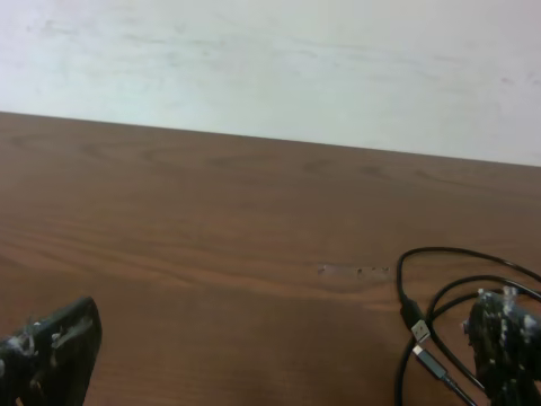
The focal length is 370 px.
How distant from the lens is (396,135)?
0.59 meters

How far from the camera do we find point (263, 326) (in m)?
0.29

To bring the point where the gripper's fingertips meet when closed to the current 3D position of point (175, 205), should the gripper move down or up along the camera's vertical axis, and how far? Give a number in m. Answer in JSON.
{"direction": "up", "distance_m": 0.031}

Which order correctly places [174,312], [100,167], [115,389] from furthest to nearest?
[100,167]
[174,312]
[115,389]

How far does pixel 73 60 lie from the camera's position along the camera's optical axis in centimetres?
57.8

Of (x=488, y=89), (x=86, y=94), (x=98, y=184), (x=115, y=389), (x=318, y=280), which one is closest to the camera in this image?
(x=115, y=389)

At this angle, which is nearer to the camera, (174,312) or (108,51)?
(174,312)

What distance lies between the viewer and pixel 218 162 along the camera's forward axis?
529mm

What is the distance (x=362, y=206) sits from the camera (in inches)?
17.82

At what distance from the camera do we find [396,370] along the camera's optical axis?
268 millimetres

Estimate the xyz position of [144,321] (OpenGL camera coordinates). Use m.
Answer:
(-0.100, -0.095, -0.293)

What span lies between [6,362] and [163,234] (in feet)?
1.08

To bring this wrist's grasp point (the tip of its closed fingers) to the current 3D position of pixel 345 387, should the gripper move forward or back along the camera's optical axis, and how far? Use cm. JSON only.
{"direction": "forward", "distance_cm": 16.0}

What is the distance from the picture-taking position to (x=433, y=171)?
547mm

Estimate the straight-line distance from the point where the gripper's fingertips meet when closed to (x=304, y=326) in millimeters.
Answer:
215

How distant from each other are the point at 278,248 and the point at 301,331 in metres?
0.10

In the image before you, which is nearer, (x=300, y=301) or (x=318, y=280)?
(x=300, y=301)

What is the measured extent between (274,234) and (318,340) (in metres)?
0.14

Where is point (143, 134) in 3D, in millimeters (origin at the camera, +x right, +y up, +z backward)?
(-206, 111, -598)

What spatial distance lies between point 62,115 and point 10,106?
0.09 m

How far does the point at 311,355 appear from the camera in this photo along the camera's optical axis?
0.901 ft

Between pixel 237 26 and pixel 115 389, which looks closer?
pixel 115 389

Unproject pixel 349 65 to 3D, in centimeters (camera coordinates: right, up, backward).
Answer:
(11.9, 20.4, -54.0)

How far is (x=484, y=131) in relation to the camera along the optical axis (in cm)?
57.0

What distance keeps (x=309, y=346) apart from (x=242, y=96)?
0.41 meters

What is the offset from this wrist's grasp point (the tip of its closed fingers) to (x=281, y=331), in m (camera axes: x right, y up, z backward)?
(0.007, -0.068, -0.197)

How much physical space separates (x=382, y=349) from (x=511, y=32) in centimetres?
48.1
